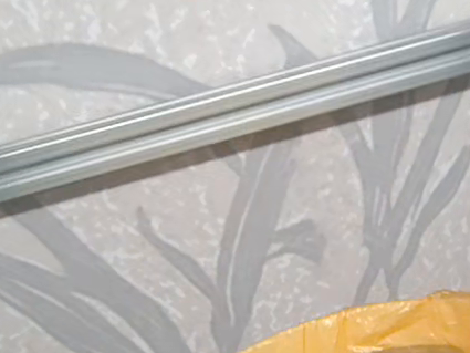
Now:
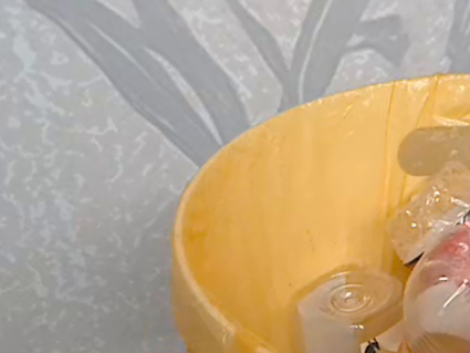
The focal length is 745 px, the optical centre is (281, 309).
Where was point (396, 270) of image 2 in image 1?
out of view
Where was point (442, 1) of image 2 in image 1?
[351, 200]
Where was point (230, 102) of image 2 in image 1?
[162, 324]
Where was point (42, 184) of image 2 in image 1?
out of view
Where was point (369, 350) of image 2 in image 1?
out of view
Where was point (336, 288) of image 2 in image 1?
out of view
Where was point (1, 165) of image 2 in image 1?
out of view
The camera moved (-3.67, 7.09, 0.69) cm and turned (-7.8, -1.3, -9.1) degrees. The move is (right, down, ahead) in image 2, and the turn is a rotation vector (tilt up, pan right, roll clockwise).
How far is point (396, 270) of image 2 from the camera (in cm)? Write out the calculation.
Same point in image 1: out of view, so can't triangulate
Estimated depth ≈ 45.7 cm
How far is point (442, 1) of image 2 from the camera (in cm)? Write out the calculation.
Same point in image 1: (351, 200)
Lens distortion: small, but non-square pixels can throw off triangulation
Estimated depth ≈ 57.9 cm
